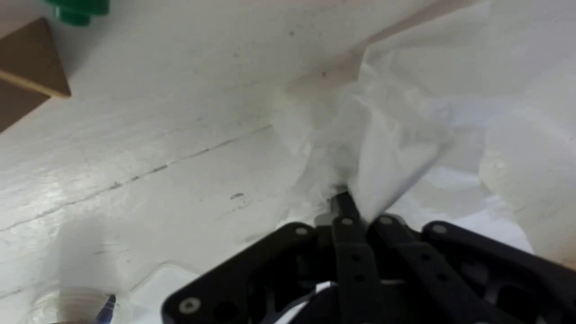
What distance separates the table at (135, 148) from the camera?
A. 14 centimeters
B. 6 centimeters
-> A
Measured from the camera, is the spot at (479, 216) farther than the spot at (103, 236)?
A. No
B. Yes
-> B
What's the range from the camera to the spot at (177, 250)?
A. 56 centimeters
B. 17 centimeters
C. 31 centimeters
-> B
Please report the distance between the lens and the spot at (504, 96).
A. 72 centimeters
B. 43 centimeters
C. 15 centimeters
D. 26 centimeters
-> C
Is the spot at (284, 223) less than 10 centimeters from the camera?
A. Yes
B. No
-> B
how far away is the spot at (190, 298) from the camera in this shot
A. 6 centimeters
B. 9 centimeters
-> B
